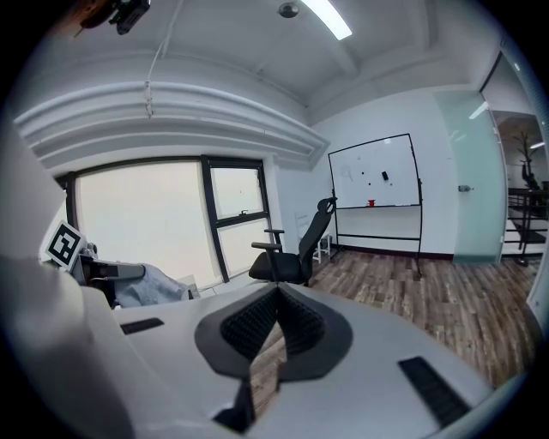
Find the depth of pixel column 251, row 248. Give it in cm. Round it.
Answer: 196 centimeters
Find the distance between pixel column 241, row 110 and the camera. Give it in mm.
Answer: 1116 millimeters
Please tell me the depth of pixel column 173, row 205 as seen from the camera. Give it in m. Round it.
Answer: 1.27 meters
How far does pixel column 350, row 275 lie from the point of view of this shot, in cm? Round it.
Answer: 147 centimeters
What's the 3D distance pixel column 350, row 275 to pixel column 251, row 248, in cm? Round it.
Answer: 145 centimeters
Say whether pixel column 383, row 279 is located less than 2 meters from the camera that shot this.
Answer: yes
